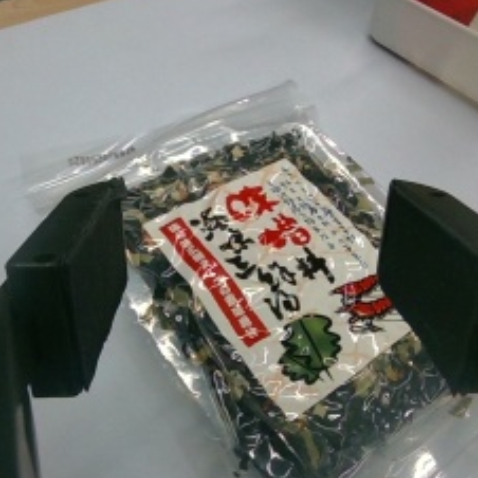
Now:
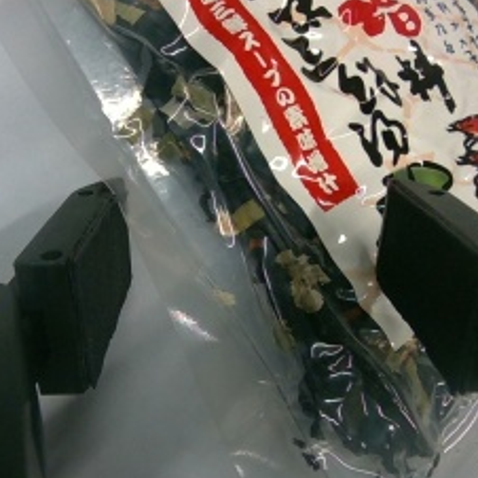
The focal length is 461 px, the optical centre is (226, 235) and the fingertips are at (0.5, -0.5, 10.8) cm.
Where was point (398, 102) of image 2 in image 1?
[294, 283]
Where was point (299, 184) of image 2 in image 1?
[234, 334]
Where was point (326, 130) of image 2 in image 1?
[250, 304]
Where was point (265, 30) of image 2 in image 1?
[214, 257]
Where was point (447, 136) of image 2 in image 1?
[328, 298]
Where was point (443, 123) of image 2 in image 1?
[325, 291]
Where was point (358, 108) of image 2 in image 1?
[269, 289]
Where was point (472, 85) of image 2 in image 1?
[347, 265]
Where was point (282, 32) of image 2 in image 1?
[225, 255]
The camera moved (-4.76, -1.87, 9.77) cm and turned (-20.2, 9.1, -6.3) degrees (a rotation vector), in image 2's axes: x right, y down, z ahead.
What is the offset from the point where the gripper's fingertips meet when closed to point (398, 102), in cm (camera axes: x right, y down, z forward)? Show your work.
In image 1: (294, 283)
Lens distortion: small
With the camera's turn undone = (294, 283) rotated by (20.2, -9.1, 6.3) degrees = (224, 122)
Shift in x = 224 - 398 = -174 px
Pixels from centre = 224 - 226 = -2 px
Depth = (focal length * move right - pixels from centre * move ahead) / shift = (461 * (-4.76) - (-2) * 9.77) / (-174) = (-2194.36 - (-19.54)) / (-174) = -2174.82 / (-174) = 12.5 cm
Right of the camera = (x - centre x) * depth / focal length = (398 - 226) * 12.5 / 461 = 4.7 cm
Down from the camera = (y - centre y) * depth / focal length = (102 - 235) * 12.5 / 461 = -3.6 cm
From the fingertips = (right, down, depth) - fingertips = (4.7, -3.6, 12.5) - (0.5, -0.5, 10.8) = (4.2, -3.1, 1.7) cm
If I closed now, would that point be between the fingertips? no
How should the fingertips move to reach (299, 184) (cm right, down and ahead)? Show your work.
In image 1: (234, 334)
Lens distortion: small
With the camera's turn undone = (234, 334) rotated by (20.2, -9.1, 6.3) degrees = (158, 166)
Shift in x = 158 - 299 = -141 px
Pixels from centre = 158 - 226 = -68 px
Depth = (focal length * move right - pixels from centre * move ahead) / shift = (461 * (-4.76) - (-68) * 9.77) / (-141) = (-2194.36 - (-664.36)) / (-141) = -1530 / (-141) = 10.9 cm
Right of the camera = (x - centre x) * depth / focal length = (299 - 226) * 10.9 / 461 = 1.7 cm
Down from the camera = (y - centre y) * depth / focal length = (184 - 235) * 10.9 / 461 = -1.2 cm
From the fingertips = (right, down, depth) - fingertips = (1.7, -1.2, 10.9) - (0.5, -0.5, 10.8) = (1.2, -0.7, 0.1) cm
If I closed now, would that point be between the fingertips? yes
